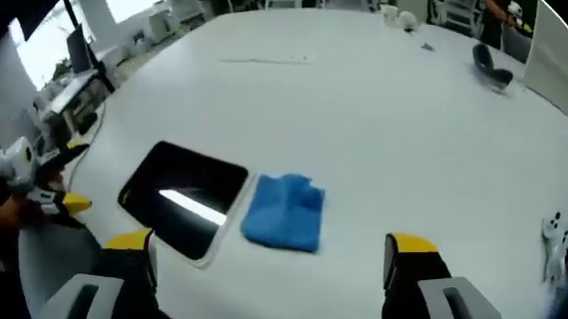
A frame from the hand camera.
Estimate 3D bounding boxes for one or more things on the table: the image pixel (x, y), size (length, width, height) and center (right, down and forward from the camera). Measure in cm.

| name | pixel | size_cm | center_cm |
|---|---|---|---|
| blue cloth | [284, 211] | [9.3, 9.1, 2.5] | [0.2, 6.6, 25.8] |

